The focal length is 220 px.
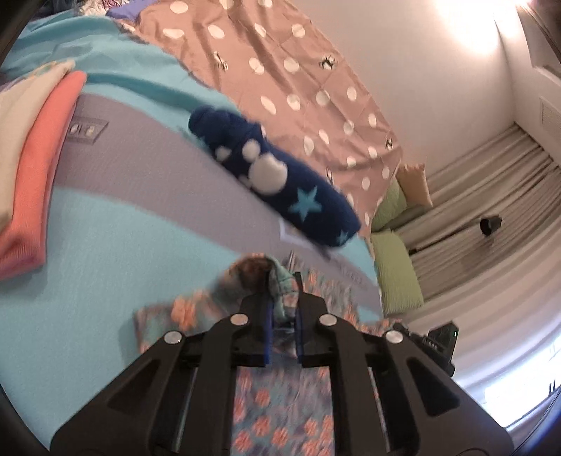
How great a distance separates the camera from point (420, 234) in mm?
1366

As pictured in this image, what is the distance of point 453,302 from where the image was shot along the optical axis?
1000 mm

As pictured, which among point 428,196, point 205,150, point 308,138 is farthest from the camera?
point 428,196

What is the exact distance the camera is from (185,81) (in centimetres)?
33.0

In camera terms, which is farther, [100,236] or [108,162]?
[108,162]

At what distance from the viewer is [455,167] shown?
51.38 inches

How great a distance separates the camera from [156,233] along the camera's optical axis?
0.500 feet

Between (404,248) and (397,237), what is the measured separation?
0.314 feet

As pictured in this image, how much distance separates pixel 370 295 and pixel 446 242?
1.096 m

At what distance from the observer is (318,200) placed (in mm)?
354

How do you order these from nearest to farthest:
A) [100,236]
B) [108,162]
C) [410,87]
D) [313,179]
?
1. [100,236]
2. [108,162]
3. [313,179]
4. [410,87]

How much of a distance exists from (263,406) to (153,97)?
43.5 centimetres

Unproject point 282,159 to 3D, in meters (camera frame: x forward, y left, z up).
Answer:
(0.335, -0.004, 0.101)

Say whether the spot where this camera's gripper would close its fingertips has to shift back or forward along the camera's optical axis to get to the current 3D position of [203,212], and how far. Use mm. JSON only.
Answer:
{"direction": "forward", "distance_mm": 78}

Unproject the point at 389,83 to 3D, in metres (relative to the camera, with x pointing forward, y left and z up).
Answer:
(0.903, -0.604, 0.774)

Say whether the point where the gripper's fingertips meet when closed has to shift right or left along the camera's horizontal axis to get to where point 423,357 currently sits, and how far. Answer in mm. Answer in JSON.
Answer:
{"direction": "right", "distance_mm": 50}

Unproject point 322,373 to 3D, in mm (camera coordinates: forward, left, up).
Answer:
(203, -49, -175)

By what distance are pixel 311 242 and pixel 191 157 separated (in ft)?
0.803

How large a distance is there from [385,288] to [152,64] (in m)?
1.346

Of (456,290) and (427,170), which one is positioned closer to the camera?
(456,290)

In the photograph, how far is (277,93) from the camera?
0.653 meters

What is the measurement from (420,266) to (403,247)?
0.191 m

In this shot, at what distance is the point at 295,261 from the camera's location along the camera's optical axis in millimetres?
272

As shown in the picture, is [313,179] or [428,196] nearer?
[313,179]

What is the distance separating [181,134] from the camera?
27.3 centimetres

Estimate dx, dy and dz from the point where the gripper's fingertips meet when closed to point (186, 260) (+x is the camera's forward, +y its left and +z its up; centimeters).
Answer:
(2.9, 7.5, 0.4)

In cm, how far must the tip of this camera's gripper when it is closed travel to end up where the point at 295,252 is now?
17.0
